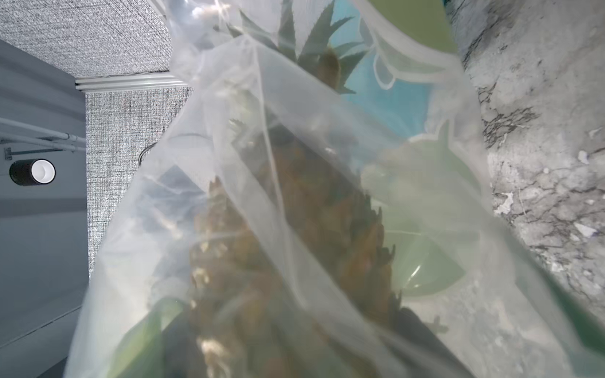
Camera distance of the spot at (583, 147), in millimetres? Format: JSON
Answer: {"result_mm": 176}
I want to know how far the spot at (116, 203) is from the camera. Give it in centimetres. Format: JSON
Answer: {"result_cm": 81.8}
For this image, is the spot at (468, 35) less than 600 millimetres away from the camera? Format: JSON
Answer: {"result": true}
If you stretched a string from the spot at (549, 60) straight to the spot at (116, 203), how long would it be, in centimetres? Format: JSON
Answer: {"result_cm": 104.4}
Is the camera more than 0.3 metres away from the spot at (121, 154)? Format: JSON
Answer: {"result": true}
